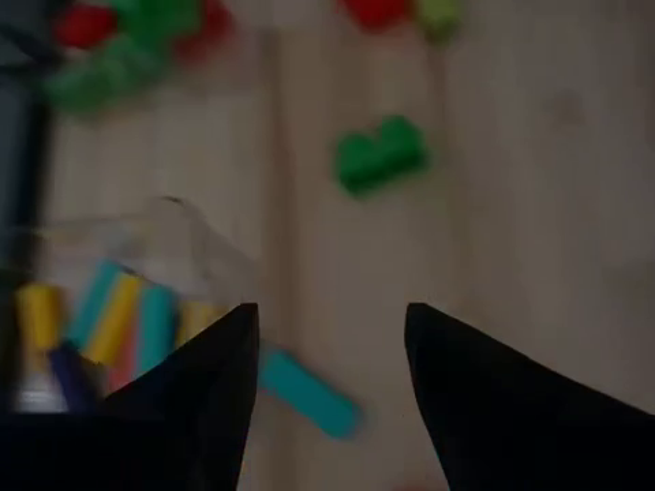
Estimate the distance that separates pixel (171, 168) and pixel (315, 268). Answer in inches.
Somewhere around 6.6 in.

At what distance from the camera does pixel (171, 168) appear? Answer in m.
Maybe 0.392 m.

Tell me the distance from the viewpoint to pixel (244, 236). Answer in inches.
About 14.0 in from the camera.

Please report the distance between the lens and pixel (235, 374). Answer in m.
Approximately 0.077 m.

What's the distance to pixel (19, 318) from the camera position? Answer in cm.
The depth is 39.1 cm.

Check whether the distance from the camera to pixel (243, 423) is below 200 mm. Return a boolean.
True

